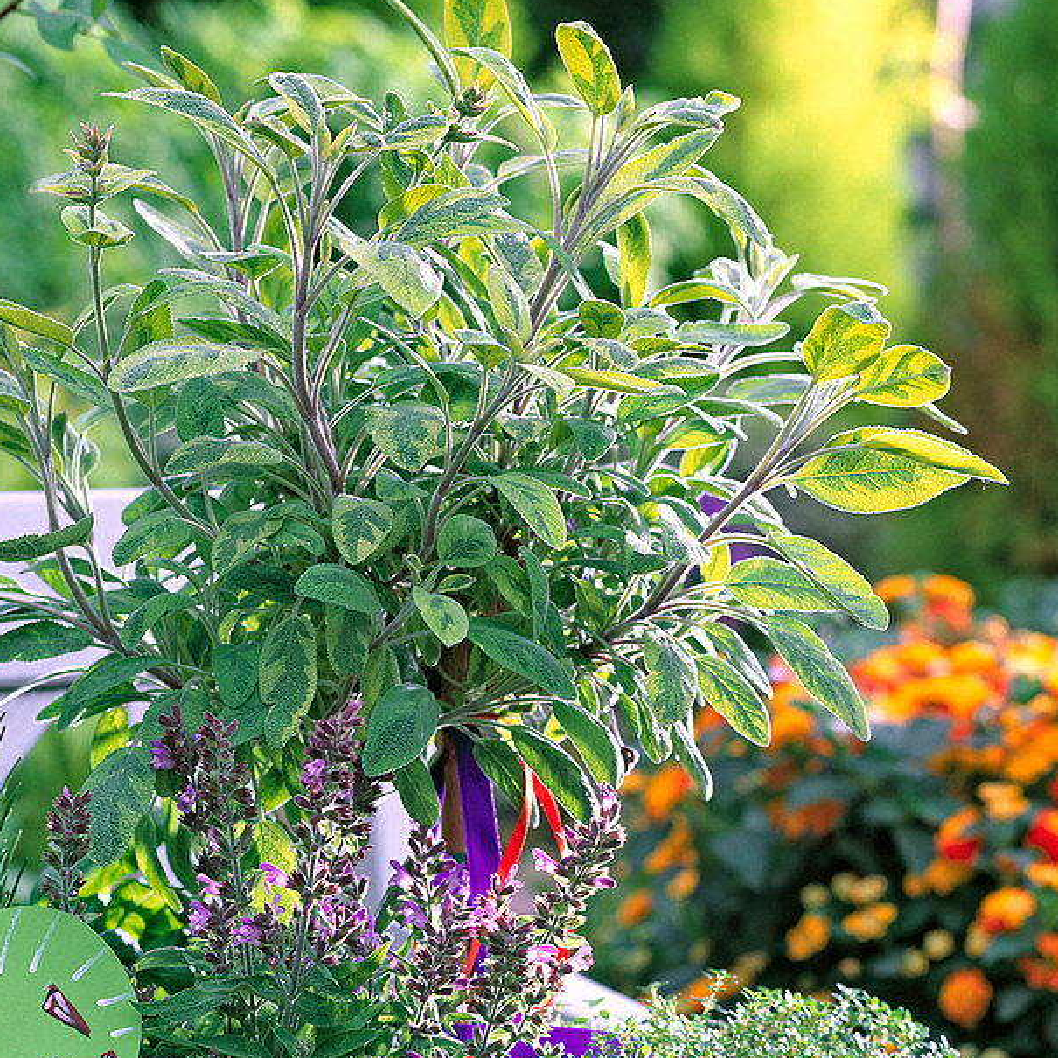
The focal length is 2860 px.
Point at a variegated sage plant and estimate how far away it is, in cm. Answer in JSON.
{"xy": [429, 429], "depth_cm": 112.6}
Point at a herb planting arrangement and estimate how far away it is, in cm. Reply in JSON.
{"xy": [320, 1057], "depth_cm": 115.0}
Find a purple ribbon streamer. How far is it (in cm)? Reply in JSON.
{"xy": [476, 819], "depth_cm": 128.4}
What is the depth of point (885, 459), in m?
1.184
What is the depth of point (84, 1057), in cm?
115.8
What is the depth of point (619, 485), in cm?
121.5
